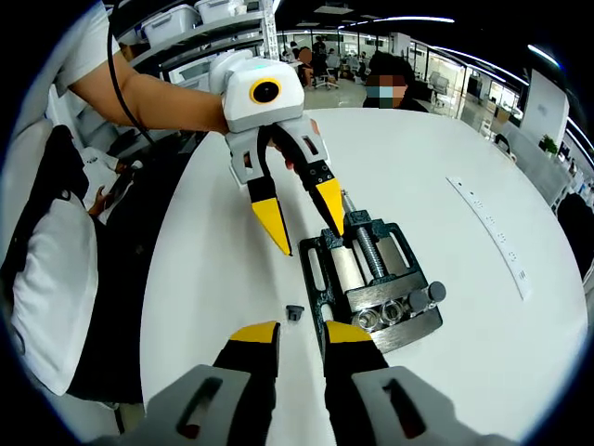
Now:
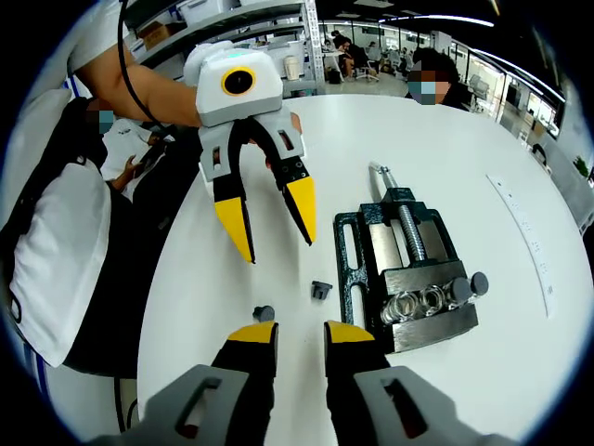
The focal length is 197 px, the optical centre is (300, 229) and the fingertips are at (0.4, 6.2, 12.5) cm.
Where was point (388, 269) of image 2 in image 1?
[350, 290]
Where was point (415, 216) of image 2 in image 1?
[374, 235]
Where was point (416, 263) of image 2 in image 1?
[376, 280]
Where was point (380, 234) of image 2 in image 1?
[342, 257]
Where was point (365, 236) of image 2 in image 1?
[328, 260]
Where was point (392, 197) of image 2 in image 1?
[349, 221]
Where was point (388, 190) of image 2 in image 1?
[346, 214]
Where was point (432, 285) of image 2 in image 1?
[391, 300]
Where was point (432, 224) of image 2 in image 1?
[391, 238]
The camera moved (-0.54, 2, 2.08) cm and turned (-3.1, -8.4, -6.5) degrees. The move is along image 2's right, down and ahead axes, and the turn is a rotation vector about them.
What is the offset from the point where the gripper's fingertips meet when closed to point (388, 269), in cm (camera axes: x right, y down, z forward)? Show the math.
In image 1: (350, 290)
Lens distortion: small
Without the rotation = (350, 290) rotated by (3.1, 8.4, 6.5) degrees = (374, 288)
Parallax in y = 288 − 269 = 19 px
Pixels from centre = 288 − 229 = 59 px
Depth = (focal length × move down − pixels from centre × move ahead) / parallax = (197 × 2 − 59 × 2.08) / 19 = (394 − 122.72) / 19 = 271.28 / 19 = 14.3 cm
Right of the camera ≈ 7.0 cm
Down from the camera ≈ 3.2 cm
Offset = (right, down, depth) − fingertips = (7.0, 3.2, 14.3) − (0.4, 6.2, 12.5) = (6.6, -3.0, 1.8) cm
Between the fingers? no
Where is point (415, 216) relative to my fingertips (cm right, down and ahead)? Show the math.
In image 1: (374, 235)
Lens distortion: too large to triangulate
Estimated depth ≈ 18.5 cm
Right of the camera ≈ 12.4 cm
Down from the camera ≈ -1.3 cm
Offset = (right, down, depth) − fingertips = (12.4, -1.3, 18.5) − (0.4, 6.2, 12.5) = (12.0, -7.5, 6.0) cm
Between the fingers? no
